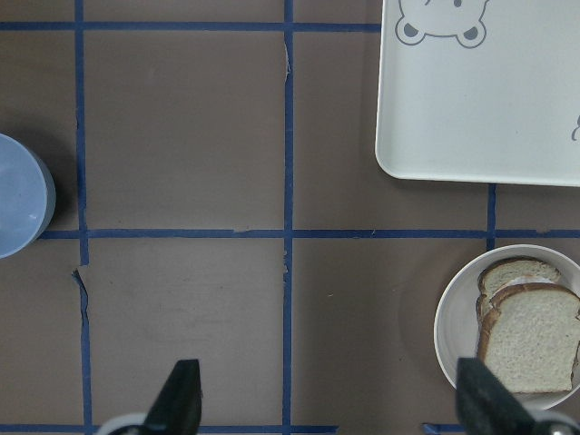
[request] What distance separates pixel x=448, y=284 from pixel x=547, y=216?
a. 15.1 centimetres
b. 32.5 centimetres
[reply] a
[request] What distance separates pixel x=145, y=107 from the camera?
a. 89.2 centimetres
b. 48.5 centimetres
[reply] b
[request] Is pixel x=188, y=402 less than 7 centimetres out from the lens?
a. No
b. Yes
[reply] a
